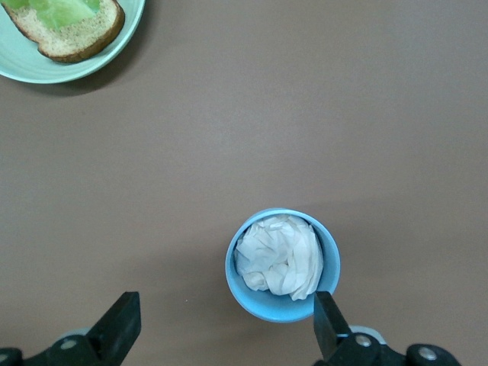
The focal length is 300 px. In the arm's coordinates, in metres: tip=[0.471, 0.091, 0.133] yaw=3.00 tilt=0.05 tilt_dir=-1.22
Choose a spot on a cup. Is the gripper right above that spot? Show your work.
Cup: pixel (264, 305)
Spot straight below the gripper: (234, 267)
Error right in the picture: about 0.022 m
Error up in the picture: about -0.031 m
Picture right, in the arm's axes = (cos(yaw), sin(yaw)) = (cos(3.00), sin(3.00)) = (-0.990, 0.141)
Picture up, in the arm's axes = (-sin(yaw), cos(yaw)) = (-0.141, -0.990)
Move = error right * picture right + error up * picture up = 0.022 * (-0.990, 0.141) + (-0.031) * (-0.141, -0.990) = (-0.017, 0.034) m
Target = tip + move = (0.471, 0.091) + (-0.017, 0.034) = (0.454, 0.125) m
Distance to move = sqrt((-0.017)^2 + 0.034^2) = 0.038 m
Lined up (within 0.02 m)? 0.038 >= 0.02, so no
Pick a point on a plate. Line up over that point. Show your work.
Plate: pixel (23, 64)
Spot straight below the gripper: (234, 267)
Error right in the picture: about -0.216 m
Error up in the picture: about 0.183 m
Picture right, in the arm's axes = (cos(yaw), sin(yaw)) = (cos(3.00), sin(3.00)) = (-0.990, 0.141)
Picture up, in the arm's axes = (-sin(yaw), cos(yaw)) = (-0.141, -0.990)
Move = error right * picture right + error up * picture up = -0.216 * (-0.990, 0.141) + 0.183 * (-0.141, -0.990) = (0.188, -0.212) m
Target = tip + move = (0.471, 0.091) + (0.188, -0.212) = (0.659, -0.121) m
Distance to move = sqrt(0.188^2 + (-0.212)^2) = 0.283 m
Already lined up (within 0.02 m)? 0.283 >= 0.02, so no
